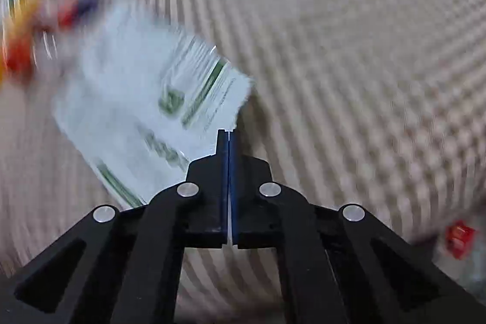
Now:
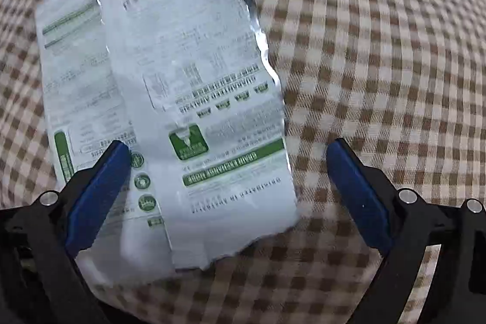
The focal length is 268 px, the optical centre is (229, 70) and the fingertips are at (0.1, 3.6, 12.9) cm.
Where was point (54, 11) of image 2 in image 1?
[66, 107]
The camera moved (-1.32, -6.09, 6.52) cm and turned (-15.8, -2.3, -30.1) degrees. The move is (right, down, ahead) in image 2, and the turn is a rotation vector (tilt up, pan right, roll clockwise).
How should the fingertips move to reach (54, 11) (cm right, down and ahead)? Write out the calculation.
In image 1: (66, 107)
Lens distortion: large, but it has little effect on this depth
With the camera's turn undone = (66, 107) rotated by (15.8, 2.3, 30.1) degrees = (96, -50)
Disparity in y = -50 − 11 = -61 px
Pixels from centre = -50 − 70 = -120 px
Depth = (focal length × move down − pixels from centre × move ahead) ÷ disparity = (268 × (-6.09) − (-120) × 6.52) ÷ (-61) = (-1632.12 − (-782.4)) ÷ (-61) = -849.72 ÷ (-61) = 13.9 cm
Right of the camera ≈ -11.0 cm
Down from the camera ≈ -3.7 cm
Offset = (right, down, depth) − fingertips = (-11.0, -3.7, 13.9) − (0.1, 3.6, 12.9) = (-11.1, -7.3, 1.0) cm
Would the fingertips close on that exact spot? no
